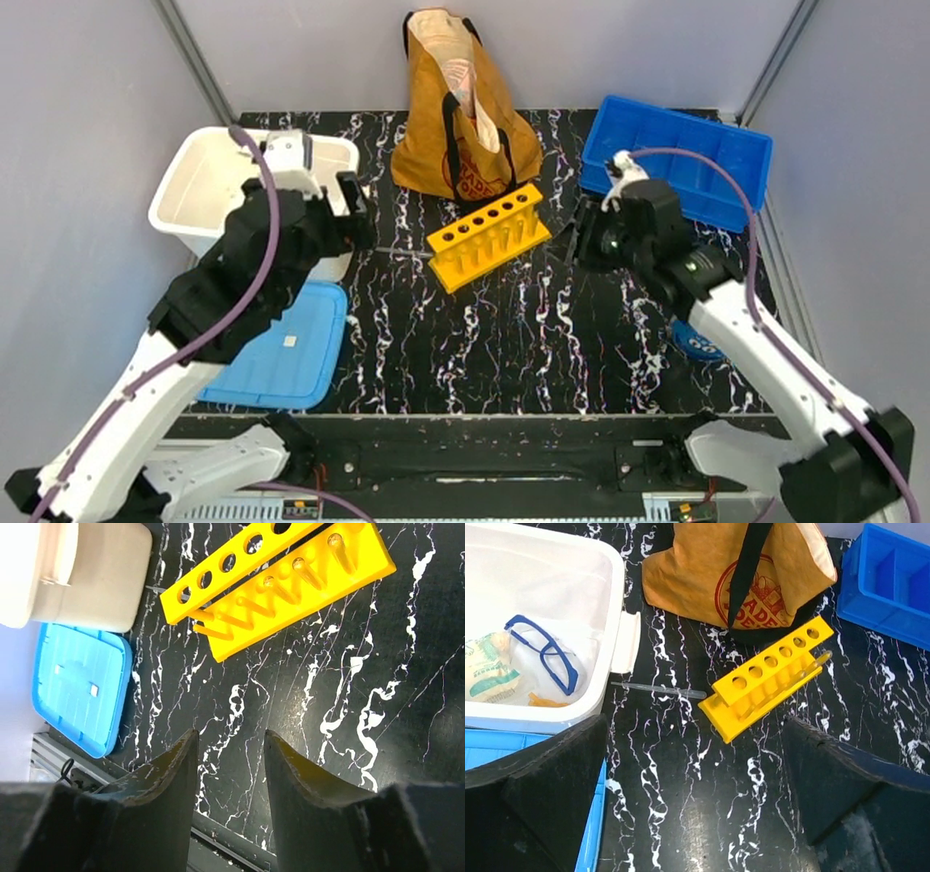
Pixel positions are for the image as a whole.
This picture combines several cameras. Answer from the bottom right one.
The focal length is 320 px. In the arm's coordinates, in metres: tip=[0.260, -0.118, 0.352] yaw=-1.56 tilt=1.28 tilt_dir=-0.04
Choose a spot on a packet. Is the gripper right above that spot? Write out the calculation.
Packet: at (483, 666)
Spot straight below the gripper: (651, 785)
Gap right in the picture ≈ -0.250 m
Gap up in the picture ≈ 0.150 m
Picture right, in the arm's axes = (cos(yaw), sin(yaw)) = (cos(-1.56), sin(-1.56)) = (0.011, -1.000)
Picture up, in the arm's axes = (-sin(yaw), cos(yaw)) = (1.000, 0.011)
Move = gap right × picture right + gap up × picture up = -0.250 × (0.011, -1.000) + 0.150 × (1.000, 0.011) = (0.147, 0.252) m
Goal = tip + move = (0.260, -0.118) + (0.147, 0.252) = (0.407, 0.134) m
Distance to move = √(0.147² + 0.252²) = 0.292 m
Lined up (within 0.02 m)? 0.292 ≥ 0.02, so no
